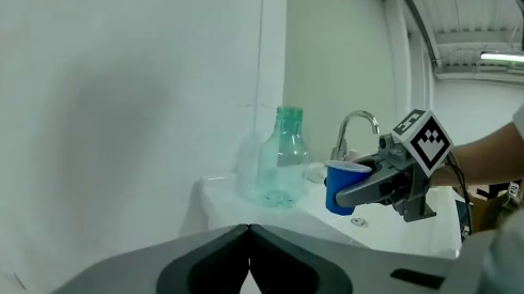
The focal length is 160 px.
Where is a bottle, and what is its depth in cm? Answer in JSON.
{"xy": [283, 156], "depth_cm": 37.0}
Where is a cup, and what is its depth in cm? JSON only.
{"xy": [343, 173], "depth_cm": 21.0}
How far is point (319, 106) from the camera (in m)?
0.808
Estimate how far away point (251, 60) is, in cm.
43.6
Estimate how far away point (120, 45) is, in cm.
28.9
